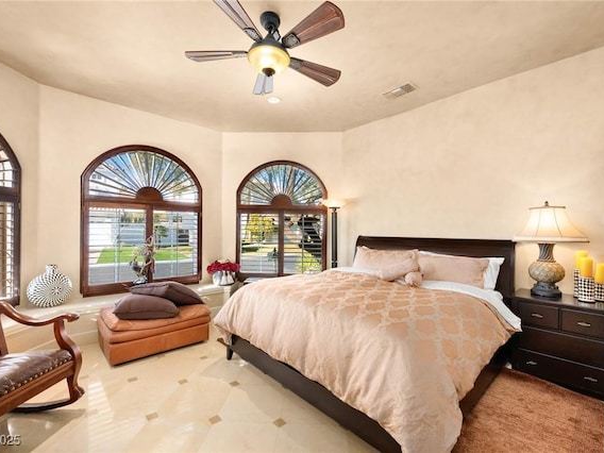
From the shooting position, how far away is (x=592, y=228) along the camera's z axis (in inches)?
108

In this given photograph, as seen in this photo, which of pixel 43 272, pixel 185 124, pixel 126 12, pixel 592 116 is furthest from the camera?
pixel 185 124

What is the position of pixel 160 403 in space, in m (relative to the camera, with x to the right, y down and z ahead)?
(-1.13, 1.41, 2.36)

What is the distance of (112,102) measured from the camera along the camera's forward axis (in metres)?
3.91

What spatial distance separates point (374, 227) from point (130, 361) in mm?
3503

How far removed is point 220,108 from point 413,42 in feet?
8.34

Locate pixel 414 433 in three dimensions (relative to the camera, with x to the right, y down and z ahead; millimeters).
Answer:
(573, 1057, 1518)

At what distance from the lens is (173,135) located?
4501 millimetres

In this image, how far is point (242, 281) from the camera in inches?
196

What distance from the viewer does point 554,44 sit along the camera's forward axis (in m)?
2.64

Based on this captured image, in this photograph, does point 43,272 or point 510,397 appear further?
point 43,272

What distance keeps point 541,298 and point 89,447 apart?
3.72 metres

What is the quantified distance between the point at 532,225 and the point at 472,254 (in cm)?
71

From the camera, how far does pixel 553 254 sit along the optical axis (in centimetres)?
294

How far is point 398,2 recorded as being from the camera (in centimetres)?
215

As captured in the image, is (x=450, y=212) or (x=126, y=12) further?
(x=450, y=212)

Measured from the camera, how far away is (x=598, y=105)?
2727 mm

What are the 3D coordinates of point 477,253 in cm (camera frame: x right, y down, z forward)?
(199, 31, 337)

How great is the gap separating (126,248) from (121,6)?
289 cm

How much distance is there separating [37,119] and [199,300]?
2790 mm

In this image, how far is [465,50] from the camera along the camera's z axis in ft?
8.94

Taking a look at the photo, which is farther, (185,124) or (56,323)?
(185,124)

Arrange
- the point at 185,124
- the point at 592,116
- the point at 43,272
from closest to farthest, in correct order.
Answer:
1. the point at 592,116
2. the point at 43,272
3. the point at 185,124
